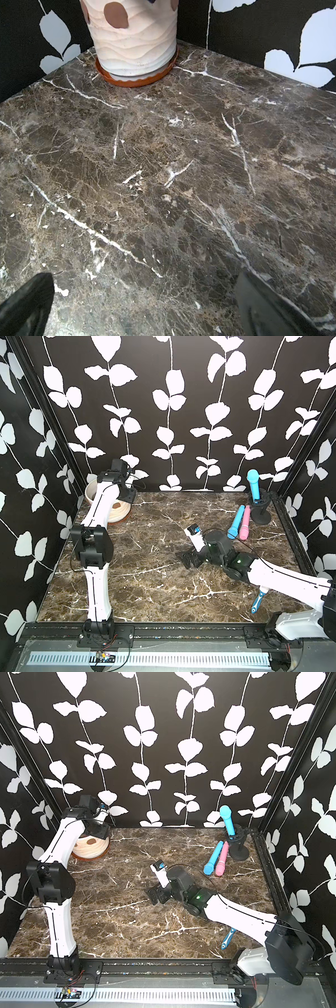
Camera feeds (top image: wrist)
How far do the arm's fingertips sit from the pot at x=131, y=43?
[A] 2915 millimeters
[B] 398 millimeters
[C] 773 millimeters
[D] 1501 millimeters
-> B
